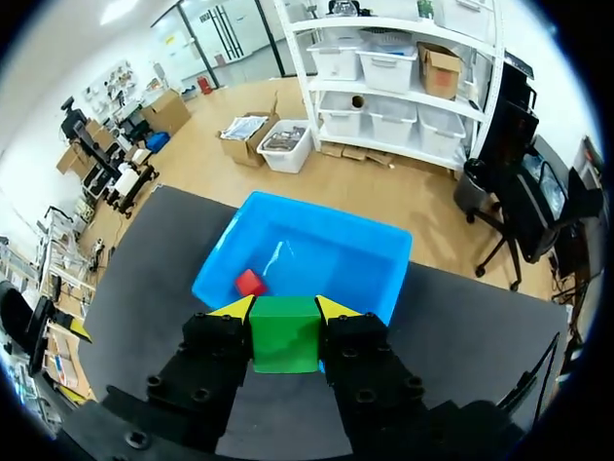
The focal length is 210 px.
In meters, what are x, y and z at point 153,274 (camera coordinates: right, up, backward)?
(-0.312, -0.094, -0.329)

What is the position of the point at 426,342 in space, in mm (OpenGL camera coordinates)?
(156, -144, -203)

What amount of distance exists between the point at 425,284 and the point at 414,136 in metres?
1.21

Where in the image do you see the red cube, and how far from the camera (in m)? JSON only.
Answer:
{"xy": [249, 283], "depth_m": 0.259}

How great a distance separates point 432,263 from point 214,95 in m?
3.77

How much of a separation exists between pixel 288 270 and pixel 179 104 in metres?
3.18

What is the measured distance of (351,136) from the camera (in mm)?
1261

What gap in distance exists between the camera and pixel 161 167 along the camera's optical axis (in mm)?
1857

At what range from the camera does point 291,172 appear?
56.03 inches

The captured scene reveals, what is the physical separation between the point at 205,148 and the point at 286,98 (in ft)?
3.56

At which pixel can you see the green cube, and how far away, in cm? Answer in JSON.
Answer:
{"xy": [284, 334], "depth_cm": 8.8}

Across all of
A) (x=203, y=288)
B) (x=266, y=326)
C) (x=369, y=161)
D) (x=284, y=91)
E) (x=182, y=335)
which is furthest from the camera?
(x=284, y=91)

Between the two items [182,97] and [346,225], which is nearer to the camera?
[346,225]

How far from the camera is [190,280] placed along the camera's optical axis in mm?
312

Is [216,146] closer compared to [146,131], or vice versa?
[216,146]

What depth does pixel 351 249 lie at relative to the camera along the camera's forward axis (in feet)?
0.94

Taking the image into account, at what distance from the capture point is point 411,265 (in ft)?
0.85

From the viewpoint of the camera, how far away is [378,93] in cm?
85.9

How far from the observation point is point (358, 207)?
3.868 feet
